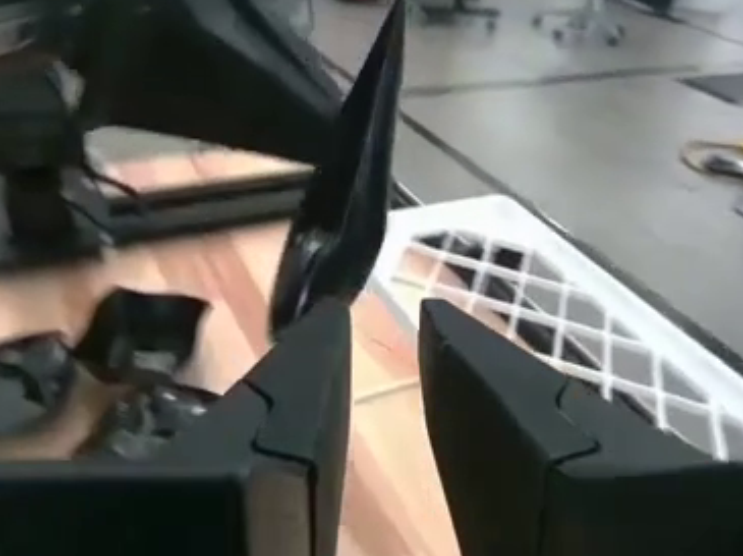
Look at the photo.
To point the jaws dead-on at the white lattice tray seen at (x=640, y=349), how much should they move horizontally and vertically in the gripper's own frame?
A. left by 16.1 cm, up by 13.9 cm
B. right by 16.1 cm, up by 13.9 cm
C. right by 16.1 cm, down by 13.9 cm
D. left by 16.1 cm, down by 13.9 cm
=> C
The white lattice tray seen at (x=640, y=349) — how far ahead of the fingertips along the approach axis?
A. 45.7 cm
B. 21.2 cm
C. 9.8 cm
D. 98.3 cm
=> B
